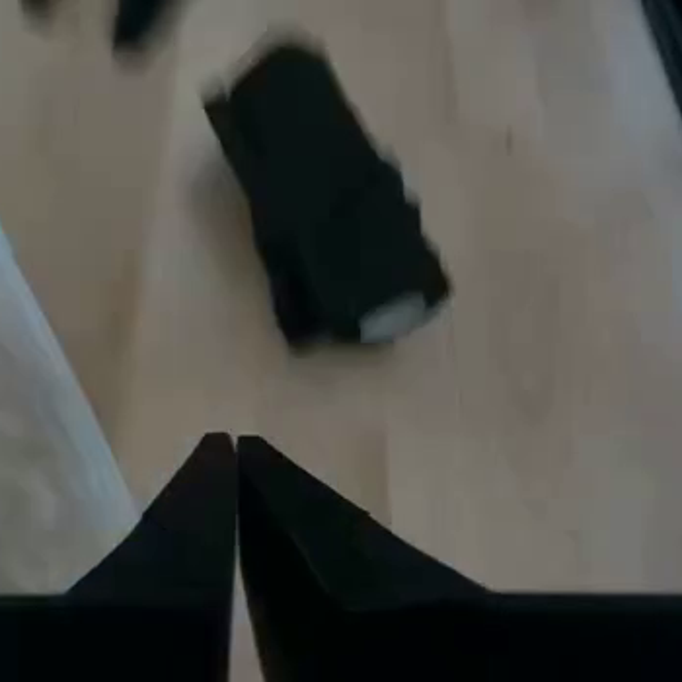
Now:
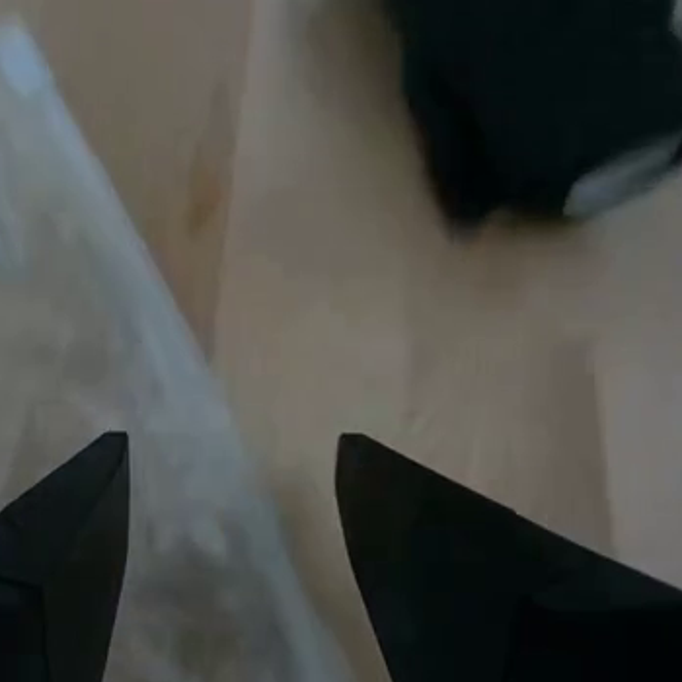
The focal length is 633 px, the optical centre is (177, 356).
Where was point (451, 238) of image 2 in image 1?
[291, 354]
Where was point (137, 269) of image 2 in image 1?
[66, 384]
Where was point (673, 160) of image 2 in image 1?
[425, 310]
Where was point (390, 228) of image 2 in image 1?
[247, 350]
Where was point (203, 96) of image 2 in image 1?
[117, 256]
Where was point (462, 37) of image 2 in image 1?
[286, 226]
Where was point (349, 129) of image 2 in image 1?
[221, 278]
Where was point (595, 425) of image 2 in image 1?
[385, 488]
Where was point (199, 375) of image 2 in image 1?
[108, 458]
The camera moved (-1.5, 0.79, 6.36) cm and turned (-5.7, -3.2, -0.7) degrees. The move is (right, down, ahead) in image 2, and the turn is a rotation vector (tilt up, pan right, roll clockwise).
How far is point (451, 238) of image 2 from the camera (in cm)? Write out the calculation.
Match in image 1: (291, 354)
Lens distortion: small
Without the rotation = (291, 354) rotated by (5.7, 3.2, 0.7) degrees = (329, 292)
Disparity in x = 329 - 451 = -122 px
Pixels from centre = 329 - 177 = 152 px
Depth = (focal length · move right - pixels from centre · move ahead) / disparity = (633 · (-1.5) - 152 · 6.36) / (-122) = (-949.5 - 966.72) / (-122) = -1916.22 / (-122) = 15.7 cm
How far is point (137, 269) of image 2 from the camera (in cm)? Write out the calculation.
Match in image 1: (66, 384)
Lens distortion: small
Without the rotation = (66, 384) rotated by (5.7, 3.2, 0.7) degrees = (102, 320)
Disparity in y = 320 - 269 = 51 px
Pixels from centre = 320 - 356 = -36 px
Depth = (focal length · move down - pixels from centre · move ahead) / disparity = (633 · 0.79 - (-36) · 6.36) / 51 = (500.07 - (-228.96)) / 51 = 729.03 / 51 = 14.3 cm
